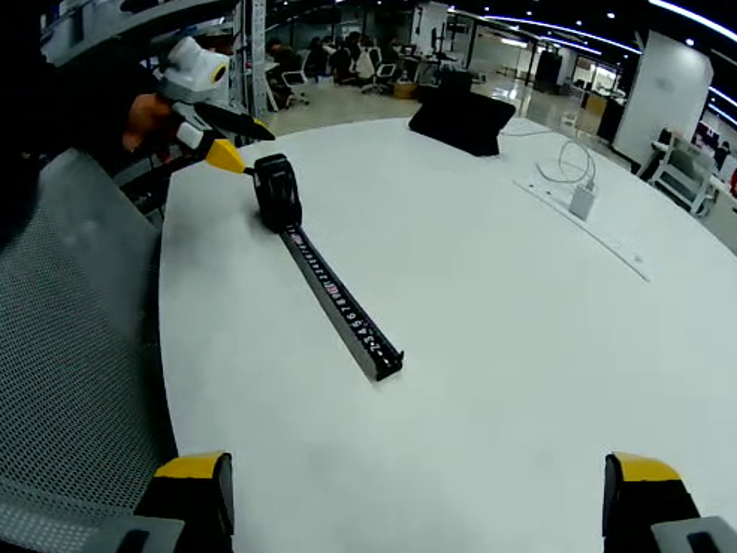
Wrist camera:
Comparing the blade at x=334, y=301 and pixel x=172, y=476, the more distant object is the blade at x=334, y=301.
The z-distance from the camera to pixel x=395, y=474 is one hundred eighty-four millimetres.
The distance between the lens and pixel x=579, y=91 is four thousand two hundred sixty millimetres.
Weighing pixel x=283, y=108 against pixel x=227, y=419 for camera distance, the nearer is pixel x=227, y=419.
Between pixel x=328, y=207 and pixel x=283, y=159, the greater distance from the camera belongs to pixel x=328, y=207.
